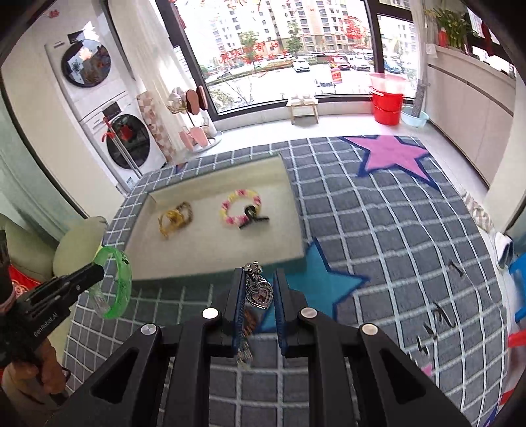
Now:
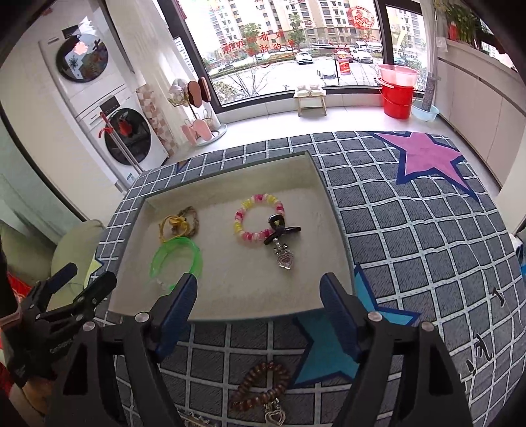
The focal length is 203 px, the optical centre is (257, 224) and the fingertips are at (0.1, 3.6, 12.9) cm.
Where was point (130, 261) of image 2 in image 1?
[133, 246]
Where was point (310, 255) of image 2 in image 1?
[277, 233]
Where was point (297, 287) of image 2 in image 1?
[264, 258]
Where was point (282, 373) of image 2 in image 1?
[251, 319]
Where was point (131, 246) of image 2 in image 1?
[135, 233]
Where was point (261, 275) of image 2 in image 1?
[239, 250]
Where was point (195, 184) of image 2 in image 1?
[191, 181]
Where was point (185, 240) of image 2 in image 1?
[181, 228]
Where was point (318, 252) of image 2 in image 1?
[283, 231]
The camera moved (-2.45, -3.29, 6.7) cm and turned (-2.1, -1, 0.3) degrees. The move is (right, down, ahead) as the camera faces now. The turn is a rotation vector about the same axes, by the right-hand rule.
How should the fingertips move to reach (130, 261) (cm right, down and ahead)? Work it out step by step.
Match in image 1: (133, 246)
Lens distortion: too large to triangulate
Estimated depth ≈ 26.0 cm
Right of the camera ≈ -19.4 cm
Down from the camera ≈ 5.8 cm
Offset = (right, down, depth) - fingertips = (-19.4, 5.8, 26.0) - (0.1, 3.6, 12.9) = (-19.5, 2.2, 13.1) cm
Is that point where the fingertips would close? no
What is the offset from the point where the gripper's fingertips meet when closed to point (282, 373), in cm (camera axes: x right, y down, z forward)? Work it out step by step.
Match in image 1: (251, 319)
Lens distortion: too large to triangulate
Estimated depth ≈ 13.9 cm
Right of the camera ≈ 2.2 cm
Down from the camera ≈ 12.9 cm
Offset = (right, down, depth) - fingertips = (2.2, 12.9, 13.9) - (0.1, 3.6, 12.9) = (2.1, 9.3, 1.0) cm
Is that point where the fingertips would close? no
